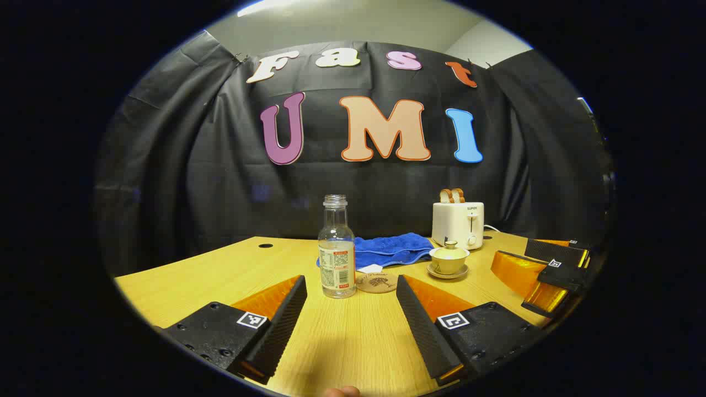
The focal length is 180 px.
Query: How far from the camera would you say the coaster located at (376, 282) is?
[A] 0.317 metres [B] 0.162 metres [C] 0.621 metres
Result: A
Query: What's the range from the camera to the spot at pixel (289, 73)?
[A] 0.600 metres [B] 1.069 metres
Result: A
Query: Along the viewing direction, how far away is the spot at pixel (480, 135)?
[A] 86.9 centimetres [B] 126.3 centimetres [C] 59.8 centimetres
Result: C
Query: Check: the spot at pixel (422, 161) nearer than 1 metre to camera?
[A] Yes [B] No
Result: A
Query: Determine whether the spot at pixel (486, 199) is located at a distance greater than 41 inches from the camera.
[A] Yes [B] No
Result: B
